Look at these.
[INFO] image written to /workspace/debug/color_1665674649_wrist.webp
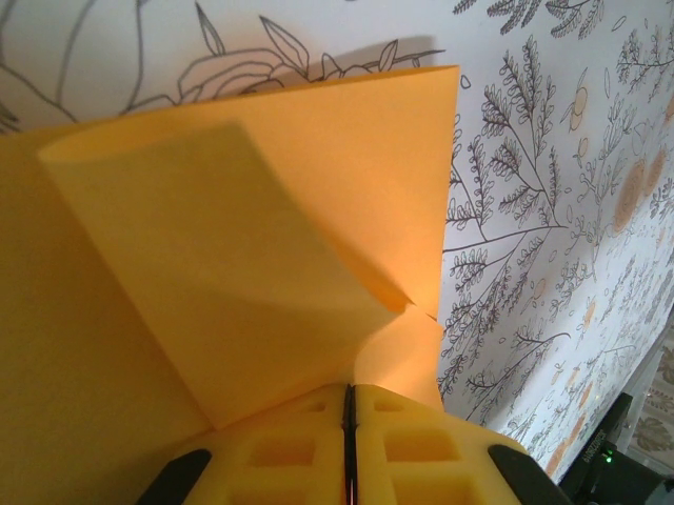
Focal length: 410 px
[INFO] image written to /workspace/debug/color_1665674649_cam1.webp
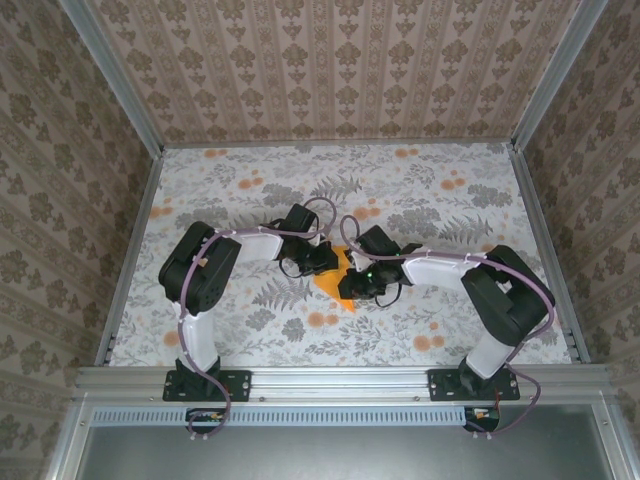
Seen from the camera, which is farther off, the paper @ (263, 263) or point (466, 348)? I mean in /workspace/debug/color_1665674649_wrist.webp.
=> Point (466, 348)
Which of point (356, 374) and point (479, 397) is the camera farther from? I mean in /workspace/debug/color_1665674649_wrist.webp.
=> Point (479, 397)
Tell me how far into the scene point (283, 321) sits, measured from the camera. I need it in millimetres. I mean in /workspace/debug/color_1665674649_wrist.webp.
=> 72 mm
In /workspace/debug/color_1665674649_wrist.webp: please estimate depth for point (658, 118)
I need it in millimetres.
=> 202 mm
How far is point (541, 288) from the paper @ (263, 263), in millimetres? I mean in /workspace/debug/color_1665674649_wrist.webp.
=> 135 mm
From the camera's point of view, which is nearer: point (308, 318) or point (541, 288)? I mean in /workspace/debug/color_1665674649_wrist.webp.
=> Point (308, 318)
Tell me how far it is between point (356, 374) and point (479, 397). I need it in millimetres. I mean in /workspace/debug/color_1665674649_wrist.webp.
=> 83 mm
